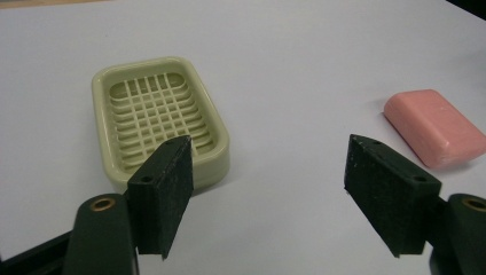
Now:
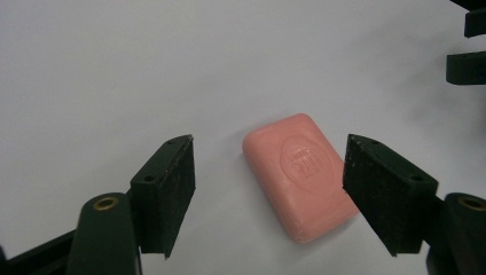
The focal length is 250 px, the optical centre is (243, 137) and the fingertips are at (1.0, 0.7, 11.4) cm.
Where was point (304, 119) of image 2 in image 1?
[433, 92]
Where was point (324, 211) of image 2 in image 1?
[462, 141]
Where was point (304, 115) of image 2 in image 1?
[432, 90]
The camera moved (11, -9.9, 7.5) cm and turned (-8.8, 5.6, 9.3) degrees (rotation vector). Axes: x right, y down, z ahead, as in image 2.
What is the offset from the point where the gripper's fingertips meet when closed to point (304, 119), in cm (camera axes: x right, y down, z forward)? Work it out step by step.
Match in image 1: (433, 92)
Lens distortion: small
Without the rotation = (433, 92) rotated by (8.8, -5.6, -9.3) degrees = (393, 27)
Shift in y = 27 - 119 = -92 px
Pixels from centre = 27 - 137 = -110 px
Depth = (focal length × move down - pixels from centre × move ahead) / shift = (250 × (-9.9) - (-110) × 7.5) / (-92) = (-2475 - (-825)) / (-92) = -1650 / (-92) = 17.9 cm
Right of the camera = (x - centre x) × depth / focal length = (304 - 243) × 17.9 / 250 = 4.4 cm
Down from the camera = (y - centre y) × depth / focal length = (119 - 137) × 17.9 / 250 = -1.3 cm
Offset = (right, down, depth) - fingertips = (4.4, -1.3, 17.9) - (1.0, 0.7, 11.4) = (3.4, -2.0, 6.5) cm
Between the fingers? no
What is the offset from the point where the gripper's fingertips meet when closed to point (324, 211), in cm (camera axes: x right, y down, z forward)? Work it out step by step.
Match in image 1: (462, 141)
Lens distortion: small
Without the rotation = (462, 141) rotated by (8.8, -5.6, -9.3) degrees = (421, 72)
Shift in y = 72 - 211 = -139 px
Pixels from centre = 72 - 137 = -65 px
Depth = (focal length × move down - pixels from centre × move ahead) / shift = (250 × (-9.9) - (-65) × 7.5) / (-139) = (-2475 - (-487.5)) / (-139) = -1987.5 / (-139) = 14.3 cm
Right of the camera = (x - centre x) × depth / focal length = (324 - 243) × 14.3 / 250 = 4.6 cm
Down from the camera = (y - centre y) × depth / focal length = (211 - 137) × 14.3 / 250 = 4.2 cm
Offset = (right, down, depth) - fingertips = (4.6, 4.2, 14.3) - (1.0, 0.7, 11.4) = (3.6, 3.5, 2.9) cm
Between the fingers? no
